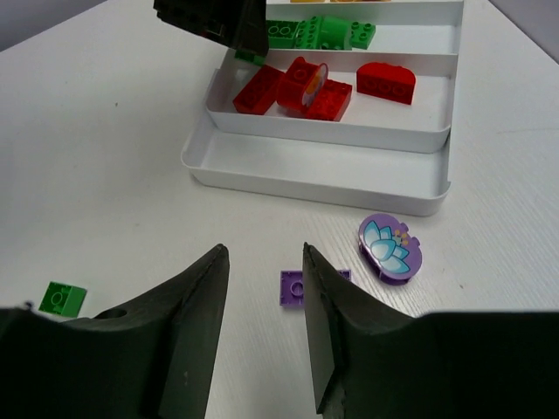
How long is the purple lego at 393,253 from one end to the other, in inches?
That's around 2.4 inches.
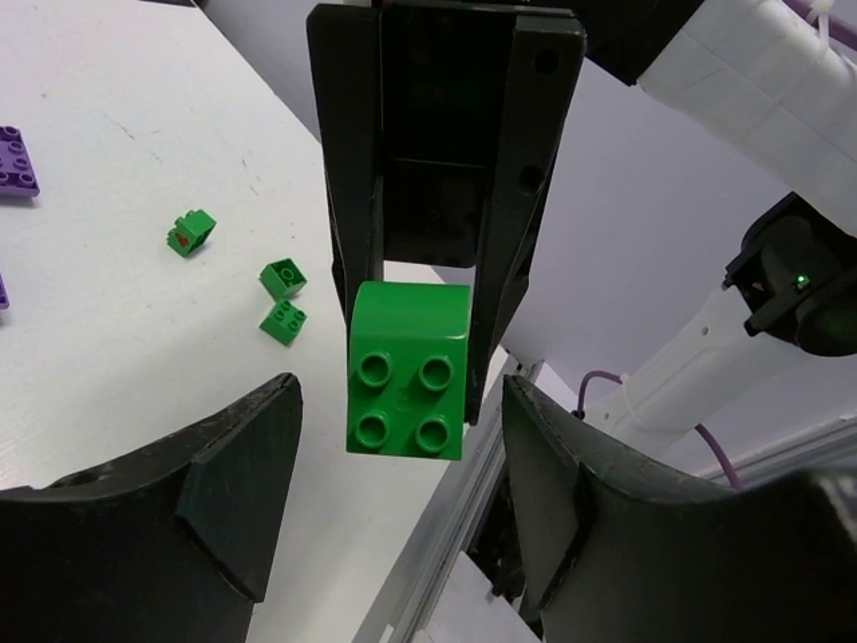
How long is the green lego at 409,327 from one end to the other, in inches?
That's around 1.9 inches.
